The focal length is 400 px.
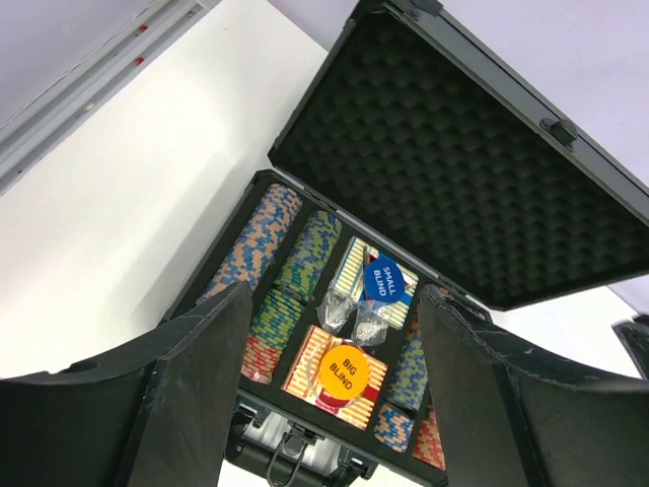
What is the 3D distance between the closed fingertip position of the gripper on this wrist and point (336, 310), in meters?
0.25

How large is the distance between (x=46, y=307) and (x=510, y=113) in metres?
0.42

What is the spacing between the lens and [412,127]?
13.40 inches

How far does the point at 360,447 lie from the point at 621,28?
1.594 feet

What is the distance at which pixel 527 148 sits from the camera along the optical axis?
309mm

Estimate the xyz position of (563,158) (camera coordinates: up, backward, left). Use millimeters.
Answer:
(65, -299, -178)

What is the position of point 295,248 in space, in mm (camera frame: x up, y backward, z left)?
(-4, -399, 34)

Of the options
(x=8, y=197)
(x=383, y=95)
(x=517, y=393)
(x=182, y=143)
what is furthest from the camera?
(x=182, y=143)

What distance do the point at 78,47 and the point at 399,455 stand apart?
0.55 m

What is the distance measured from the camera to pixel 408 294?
433mm

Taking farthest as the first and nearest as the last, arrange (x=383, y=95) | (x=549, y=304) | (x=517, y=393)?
(x=549, y=304) > (x=383, y=95) > (x=517, y=393)

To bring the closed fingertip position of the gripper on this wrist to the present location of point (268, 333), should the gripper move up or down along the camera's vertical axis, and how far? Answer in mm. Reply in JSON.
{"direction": "down", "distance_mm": 61}

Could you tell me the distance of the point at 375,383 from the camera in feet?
1.28

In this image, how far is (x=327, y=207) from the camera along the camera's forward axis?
43.3 cm

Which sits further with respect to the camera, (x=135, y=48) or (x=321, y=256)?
(x=135, y=48)

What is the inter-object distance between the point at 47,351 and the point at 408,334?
34.3 centimetres

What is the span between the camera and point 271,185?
0.41m

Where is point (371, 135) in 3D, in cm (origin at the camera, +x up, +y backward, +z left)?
(9.9, -36.2, -3.8)

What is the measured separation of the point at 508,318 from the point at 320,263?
0.33 metres

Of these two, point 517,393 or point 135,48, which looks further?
point 135,48

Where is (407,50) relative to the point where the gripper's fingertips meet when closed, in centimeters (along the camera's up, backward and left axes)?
(15.6, -12.9, -5.4)

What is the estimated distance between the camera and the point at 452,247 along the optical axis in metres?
0.45

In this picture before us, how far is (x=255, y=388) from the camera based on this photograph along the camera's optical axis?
0.35m

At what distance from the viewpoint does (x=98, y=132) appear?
0.41 m

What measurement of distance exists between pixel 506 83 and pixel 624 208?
141 millimetres

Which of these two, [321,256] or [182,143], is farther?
[182,143]

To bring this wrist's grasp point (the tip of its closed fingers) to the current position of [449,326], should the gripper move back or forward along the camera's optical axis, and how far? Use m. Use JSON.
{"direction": "back", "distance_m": 0.044}
